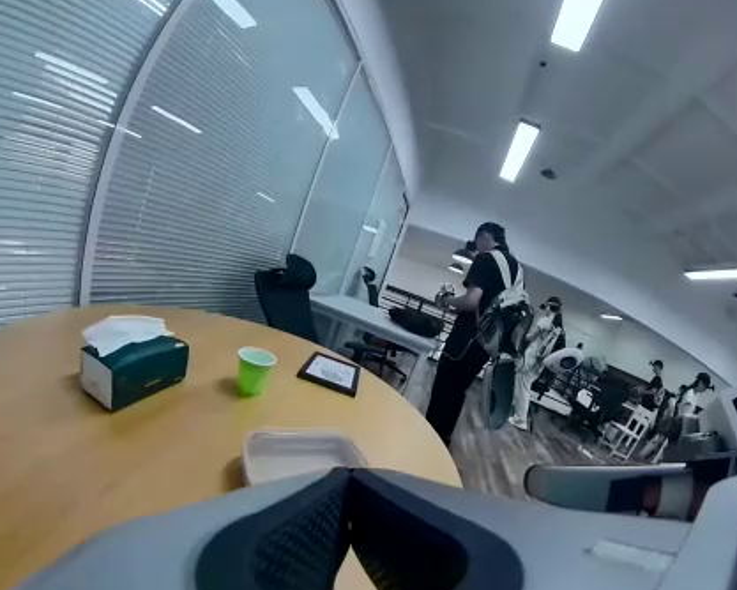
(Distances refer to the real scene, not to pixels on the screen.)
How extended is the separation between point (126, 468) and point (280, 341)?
613 millimetres

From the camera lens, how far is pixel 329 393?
580 millimetres

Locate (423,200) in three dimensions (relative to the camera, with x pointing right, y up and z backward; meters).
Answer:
(0.878, 1.520, -4.272)

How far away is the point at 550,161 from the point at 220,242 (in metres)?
3.64

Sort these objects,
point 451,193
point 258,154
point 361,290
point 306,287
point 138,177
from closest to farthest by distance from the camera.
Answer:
point 138,177 < point 258,154 < point 306,287 < point 361,290 < point 451,193

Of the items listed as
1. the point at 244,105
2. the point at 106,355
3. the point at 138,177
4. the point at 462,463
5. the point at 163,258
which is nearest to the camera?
the point at 106,355

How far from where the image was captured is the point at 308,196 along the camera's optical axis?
158.3 centimetres

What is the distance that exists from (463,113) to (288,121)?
7.698 feet

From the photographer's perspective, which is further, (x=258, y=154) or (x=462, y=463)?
(x=462, y=463)

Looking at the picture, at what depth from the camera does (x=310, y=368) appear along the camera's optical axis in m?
0.66

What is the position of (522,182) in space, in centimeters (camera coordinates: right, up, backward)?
(220.2, 166.0, -359.2)

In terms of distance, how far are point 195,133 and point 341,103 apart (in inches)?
43.53

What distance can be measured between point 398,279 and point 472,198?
5.751 ft

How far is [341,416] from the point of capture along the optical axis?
499 mm

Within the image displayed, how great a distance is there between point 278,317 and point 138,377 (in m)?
0.91

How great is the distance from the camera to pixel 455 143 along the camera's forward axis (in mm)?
3291

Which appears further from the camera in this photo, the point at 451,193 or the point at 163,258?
the point at 451,193

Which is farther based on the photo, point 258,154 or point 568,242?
point 568,242

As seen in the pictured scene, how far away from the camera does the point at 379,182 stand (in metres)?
2.68

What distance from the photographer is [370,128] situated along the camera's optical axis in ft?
6.69

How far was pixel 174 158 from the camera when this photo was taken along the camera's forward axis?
72.4 centimetres

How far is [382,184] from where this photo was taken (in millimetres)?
2787

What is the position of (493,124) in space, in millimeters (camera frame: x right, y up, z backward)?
(1379, 1898, -2675)
